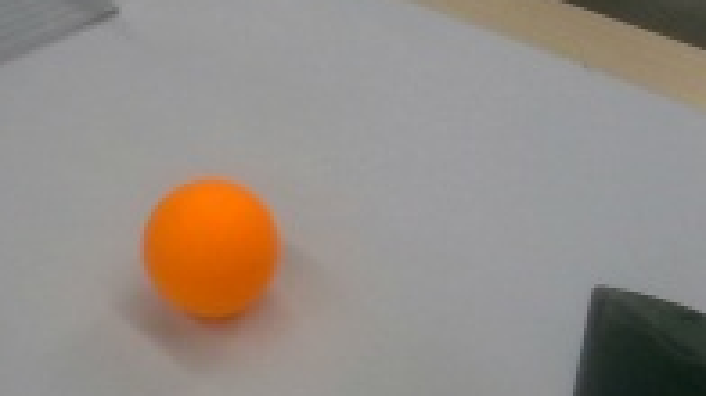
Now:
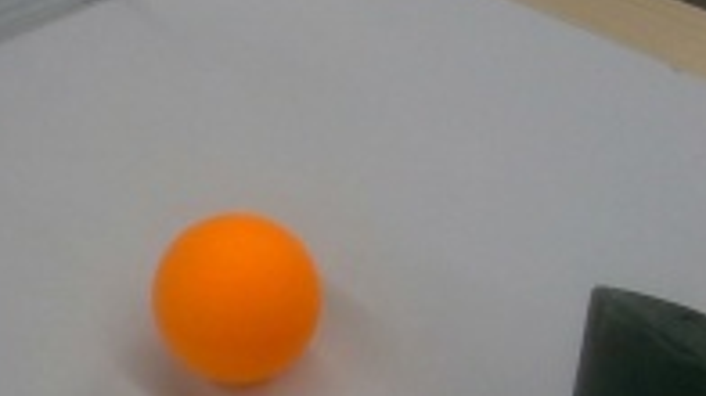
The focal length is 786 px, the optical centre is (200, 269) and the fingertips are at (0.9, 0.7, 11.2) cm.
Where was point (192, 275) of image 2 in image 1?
[177, 228]
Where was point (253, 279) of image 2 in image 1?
[228, 232]
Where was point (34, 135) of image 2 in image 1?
[36, 136]
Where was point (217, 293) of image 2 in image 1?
[198, 243]
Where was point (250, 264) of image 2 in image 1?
[225, 220]
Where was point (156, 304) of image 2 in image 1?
[146, 255]
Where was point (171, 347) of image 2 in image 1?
[159, 290]
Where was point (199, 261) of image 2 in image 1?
[183, 216]
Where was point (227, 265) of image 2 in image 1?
[206, 220]
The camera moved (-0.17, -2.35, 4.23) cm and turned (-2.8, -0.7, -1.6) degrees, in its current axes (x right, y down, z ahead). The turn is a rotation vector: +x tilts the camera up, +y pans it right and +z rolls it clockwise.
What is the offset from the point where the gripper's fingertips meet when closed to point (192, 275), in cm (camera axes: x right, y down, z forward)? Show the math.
In image 1: (177, 228)
Lens distortion: small
With the camera's turn undone = (177, 228) rotated by (2.8, 0.7, 1.6) degrees = (188, 189)
Parallax in y = 189 - 275 = -86 px
Pixels from centre = 189 - 269 = -80 px
Depth = (focal length · move down - pixels from centre · move ahead) / parallax = (786 · (-2.35) - (-80) · 4.23) / (-86) = (-1847.1 - (-338.4)) / (-86) = -1508.7 / (-86) = 17.5 cm
Right of the camera = (x - centre x) · depth / focal length = (192 - 200) · 17.5 / 786 = -0.2 cm
Down from the camera = (y - centre y) · depth / focal length = (275 - 269) · 17.5 / 786 = 0.1 cm
Offset = (right, down, depth) - fingertips = (-0.2, 0.1, 17.5) - (0.9, 0.7, 11.2) = (-1.1, -0.6, 6.3) cm
Between the fingers? no
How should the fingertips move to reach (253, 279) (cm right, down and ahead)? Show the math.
In image 1: (228, 232)
Lens distortion: small
With the camera's turn undone = (228, 232) rotated by (2.8, 0.7, 1.6) degrees = (239, 194)
Parallax in y = 194 - 279 = -85 px
Pixels from centre = 194 - 269 = -75 px
Depth = (focal length · move down - pixels from centre · move ahead) / parallax = (786 · (-2.35) - (-75) · 4.23) / (-85) = (-1847.1 - (-317.25)) / (-85) = -1529.85 / (-85) = 18.0 cm
Right of the camera = (x - centre x) · depth / focal length = (253 - 200) · 18.0 / 786 = 1.2 cm
Down from the camera = (y - centre y) · depth / focal length = (279 - 269) · 18.0 / 786 = 0.2 cm
Offset = (right, down, depth) - fingertips = (1.2, 0.2, 18.0) - (0.9, 0.7, 11.2) = (0.3, -0.5, 6.8) cm
Between the fingers? no
